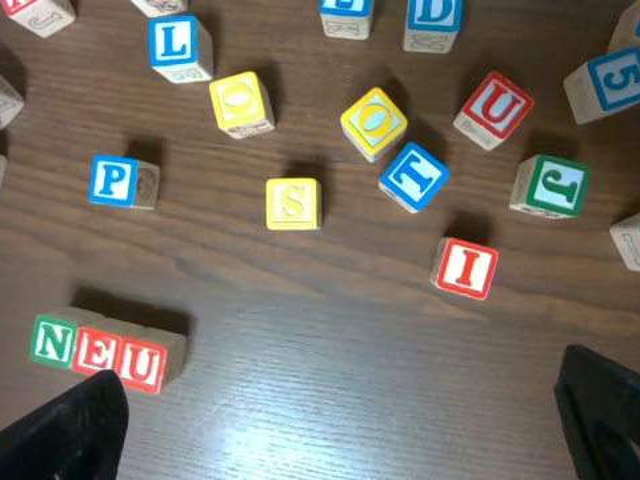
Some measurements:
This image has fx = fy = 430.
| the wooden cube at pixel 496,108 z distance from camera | 0.245m |
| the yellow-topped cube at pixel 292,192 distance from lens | 0.257m |
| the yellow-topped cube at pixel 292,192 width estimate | 0.032m |
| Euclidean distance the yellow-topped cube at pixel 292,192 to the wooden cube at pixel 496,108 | 0.126m |
